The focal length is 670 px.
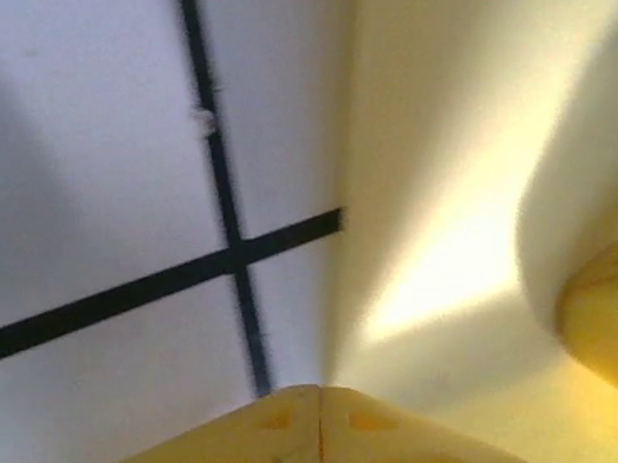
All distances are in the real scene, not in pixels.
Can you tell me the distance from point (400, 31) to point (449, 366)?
0.212 ft

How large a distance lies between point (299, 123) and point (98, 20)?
0.115ft

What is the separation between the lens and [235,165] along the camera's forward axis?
0.099 meters

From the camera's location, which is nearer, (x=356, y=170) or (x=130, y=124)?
(x=130, y=124)

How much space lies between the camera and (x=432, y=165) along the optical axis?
0.123 m

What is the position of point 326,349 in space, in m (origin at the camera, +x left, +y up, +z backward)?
(-0.003, -0.020, -0.114)

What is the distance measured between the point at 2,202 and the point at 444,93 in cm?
7.8

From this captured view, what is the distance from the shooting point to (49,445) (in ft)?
0.287

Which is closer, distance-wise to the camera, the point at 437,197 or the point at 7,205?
the point at 7,205

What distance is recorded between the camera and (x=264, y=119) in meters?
0.102

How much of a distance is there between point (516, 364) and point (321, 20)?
0.084 meters

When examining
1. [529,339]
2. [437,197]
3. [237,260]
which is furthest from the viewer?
[529,339]

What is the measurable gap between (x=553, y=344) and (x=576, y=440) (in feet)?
0.077

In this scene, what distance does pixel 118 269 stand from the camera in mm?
90

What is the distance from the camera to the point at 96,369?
0.090 m

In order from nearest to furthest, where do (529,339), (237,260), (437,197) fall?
(237,260) → (437,197) → (529,339)

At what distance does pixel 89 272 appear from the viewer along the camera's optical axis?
0.288ft

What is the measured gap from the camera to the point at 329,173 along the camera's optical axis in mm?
111

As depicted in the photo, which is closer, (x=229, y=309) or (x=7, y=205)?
(x=7, y=205)

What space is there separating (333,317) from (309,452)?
42mm

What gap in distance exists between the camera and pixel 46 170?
0.272 feet

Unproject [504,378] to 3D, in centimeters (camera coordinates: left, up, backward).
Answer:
(-4.1, -3.0, -14.1)

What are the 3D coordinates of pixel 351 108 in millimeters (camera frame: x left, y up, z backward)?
(-7, 21, -112)
